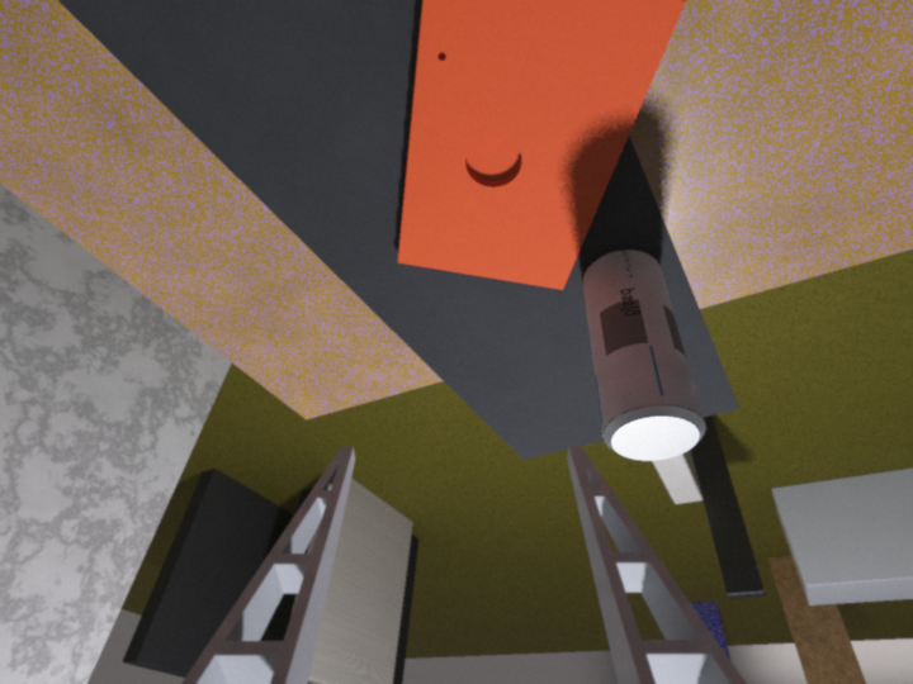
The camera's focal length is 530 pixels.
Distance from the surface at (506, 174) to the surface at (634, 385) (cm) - 14.4 centimetres
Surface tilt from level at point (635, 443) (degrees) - 0 degrees
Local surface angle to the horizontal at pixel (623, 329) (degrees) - 90 degrees
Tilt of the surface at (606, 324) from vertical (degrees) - 0 degrees
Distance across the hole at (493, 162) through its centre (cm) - 3.3 centimetres
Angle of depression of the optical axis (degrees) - 41 degrees
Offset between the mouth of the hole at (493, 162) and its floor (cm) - 0.6 centimetres
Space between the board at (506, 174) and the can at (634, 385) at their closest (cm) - 1.2 centimetres
